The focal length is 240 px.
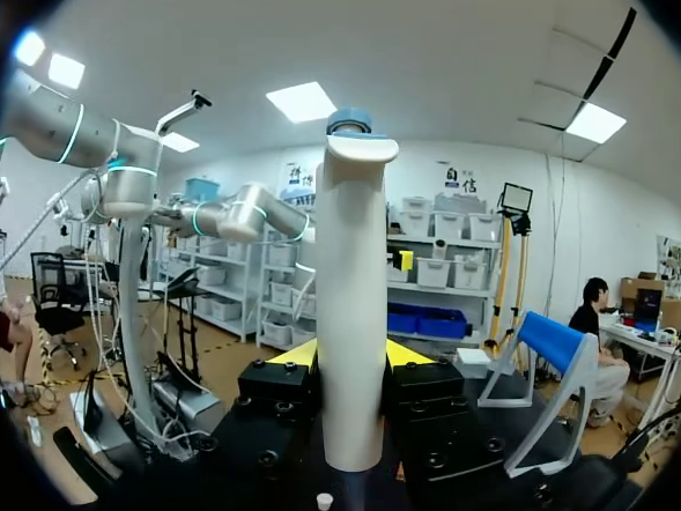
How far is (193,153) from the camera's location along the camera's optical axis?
350.5 centimetres

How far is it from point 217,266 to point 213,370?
1917 millimetres

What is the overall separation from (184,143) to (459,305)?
14.656ft

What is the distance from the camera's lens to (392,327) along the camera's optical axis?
6.551ft

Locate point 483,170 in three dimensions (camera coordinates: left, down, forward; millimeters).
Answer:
(-1610, -963, 2295)

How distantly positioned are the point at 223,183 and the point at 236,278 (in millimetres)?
1635

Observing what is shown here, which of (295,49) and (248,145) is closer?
(295,49)

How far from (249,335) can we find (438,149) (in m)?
3.240

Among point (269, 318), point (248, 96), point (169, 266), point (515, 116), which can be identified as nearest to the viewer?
point (515, 116)

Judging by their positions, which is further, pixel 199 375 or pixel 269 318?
pixel 269 318

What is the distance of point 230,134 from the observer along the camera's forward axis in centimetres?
291.2

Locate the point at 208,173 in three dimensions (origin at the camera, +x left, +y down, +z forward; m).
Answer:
(2.449, -1.485, 3.858)

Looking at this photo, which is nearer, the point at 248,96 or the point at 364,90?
the point at 364,90

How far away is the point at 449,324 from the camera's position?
181.1cm

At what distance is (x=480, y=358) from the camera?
654 mm

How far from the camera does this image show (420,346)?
220.2 centimetres

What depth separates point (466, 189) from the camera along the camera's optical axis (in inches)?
92.84

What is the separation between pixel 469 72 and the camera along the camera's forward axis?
129.6cm

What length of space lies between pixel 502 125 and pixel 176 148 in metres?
4.637

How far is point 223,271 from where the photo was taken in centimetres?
323.7

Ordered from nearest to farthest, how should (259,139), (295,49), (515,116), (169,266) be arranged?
(295,49)
(515,116)
(259,139)
(169,266)

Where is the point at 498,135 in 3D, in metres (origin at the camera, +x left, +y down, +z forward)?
(-1.741, -1.333, 2.048)

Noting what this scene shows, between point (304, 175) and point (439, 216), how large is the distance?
188.3cm
